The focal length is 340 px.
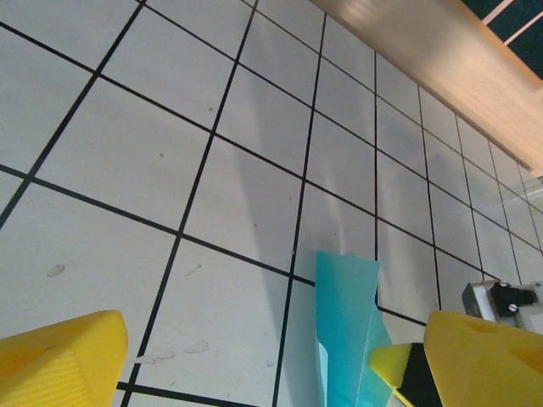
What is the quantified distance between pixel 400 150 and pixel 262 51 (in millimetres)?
222

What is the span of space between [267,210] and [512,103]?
57.0cm

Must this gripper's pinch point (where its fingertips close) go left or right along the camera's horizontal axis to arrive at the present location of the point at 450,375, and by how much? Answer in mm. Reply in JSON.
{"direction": "right", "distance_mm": 44}

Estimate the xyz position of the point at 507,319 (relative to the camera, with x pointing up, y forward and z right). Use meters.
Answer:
(-0.085, 0.248, 0.178)

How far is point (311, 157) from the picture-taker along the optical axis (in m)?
0.351

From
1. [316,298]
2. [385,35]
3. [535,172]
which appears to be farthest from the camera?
[535,172]

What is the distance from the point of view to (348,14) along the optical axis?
0.506 m

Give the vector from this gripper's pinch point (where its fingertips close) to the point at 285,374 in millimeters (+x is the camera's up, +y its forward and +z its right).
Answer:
(-91, 153, 10)

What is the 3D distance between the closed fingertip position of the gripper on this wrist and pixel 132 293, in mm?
150

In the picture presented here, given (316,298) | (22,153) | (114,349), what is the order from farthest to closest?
(316,298) → (22,153) → (114,349)

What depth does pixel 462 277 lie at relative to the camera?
41.8 cm

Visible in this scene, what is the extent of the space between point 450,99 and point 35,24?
61.8 cm

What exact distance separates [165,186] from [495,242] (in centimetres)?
49.0

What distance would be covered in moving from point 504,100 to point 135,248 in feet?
2.201

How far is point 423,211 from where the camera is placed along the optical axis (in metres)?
0.425

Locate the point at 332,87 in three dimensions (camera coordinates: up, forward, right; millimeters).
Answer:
(148, 420, 78)

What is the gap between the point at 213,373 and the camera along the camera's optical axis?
22.1 centimetres

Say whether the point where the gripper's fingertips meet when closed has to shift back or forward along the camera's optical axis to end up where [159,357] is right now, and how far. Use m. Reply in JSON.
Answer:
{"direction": "forward", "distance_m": 0.114}

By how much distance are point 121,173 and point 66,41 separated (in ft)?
0.376

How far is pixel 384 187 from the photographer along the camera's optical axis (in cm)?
40.0

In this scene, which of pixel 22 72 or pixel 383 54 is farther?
pixel 383 54

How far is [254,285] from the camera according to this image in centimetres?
26.1

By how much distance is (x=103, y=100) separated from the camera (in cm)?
25.2

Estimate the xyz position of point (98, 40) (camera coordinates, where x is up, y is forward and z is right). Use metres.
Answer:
(0.134, 0.268, -0.138)

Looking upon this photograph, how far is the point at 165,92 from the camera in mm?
284

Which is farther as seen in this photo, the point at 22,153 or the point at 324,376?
the point at 324,376

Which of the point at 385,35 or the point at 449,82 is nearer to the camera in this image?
the point at 385,35
